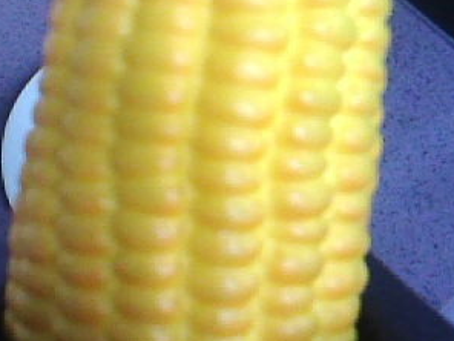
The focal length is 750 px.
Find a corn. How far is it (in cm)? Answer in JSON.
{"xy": [186, 274], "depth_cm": 8.2}
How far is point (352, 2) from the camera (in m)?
0.089
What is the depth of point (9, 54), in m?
0.564
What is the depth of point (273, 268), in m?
0.085
